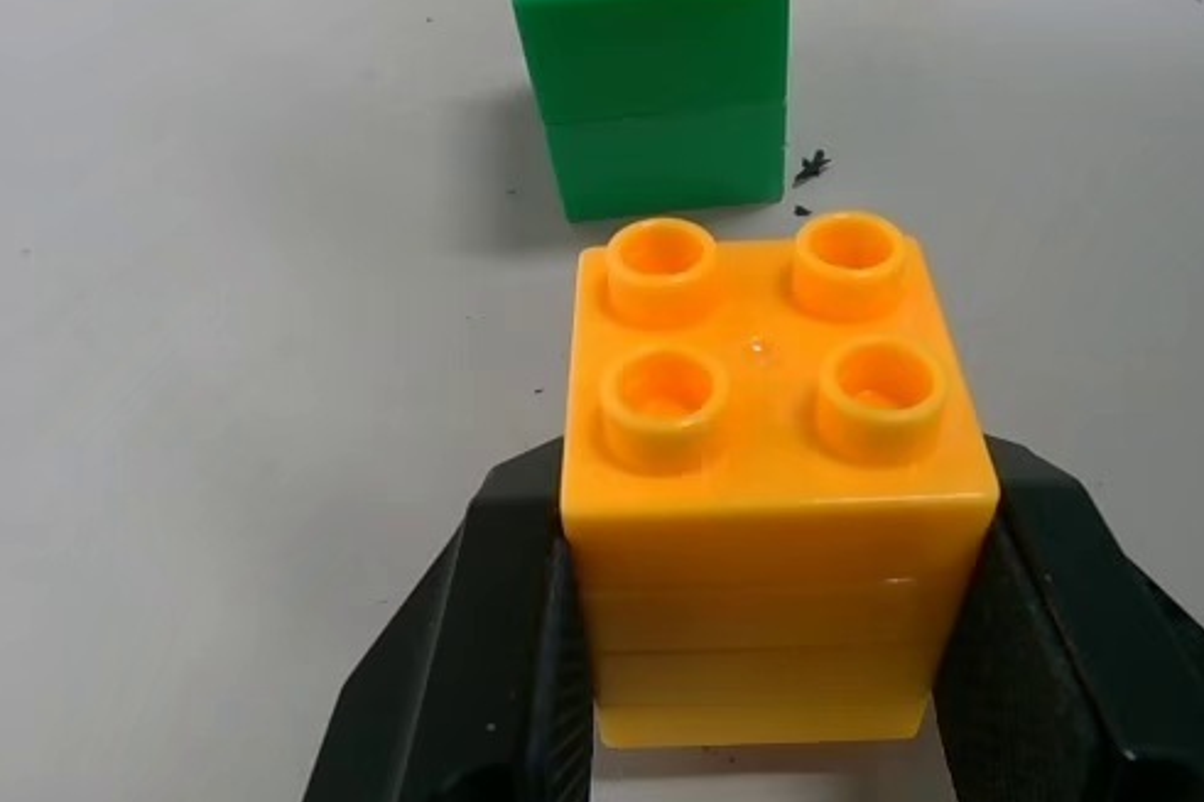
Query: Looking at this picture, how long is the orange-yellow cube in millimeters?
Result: 48
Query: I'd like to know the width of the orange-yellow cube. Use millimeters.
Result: 32
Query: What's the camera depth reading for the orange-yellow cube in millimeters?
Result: 70
